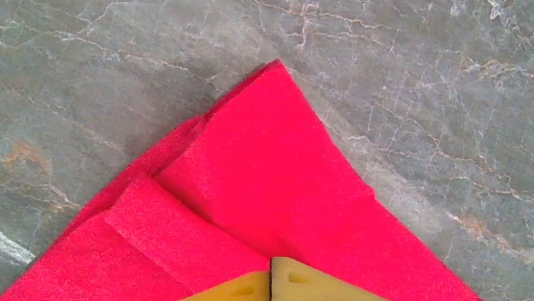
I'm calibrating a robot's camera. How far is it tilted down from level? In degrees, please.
74 degrees
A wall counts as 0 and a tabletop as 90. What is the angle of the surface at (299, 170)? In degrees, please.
86 degrees
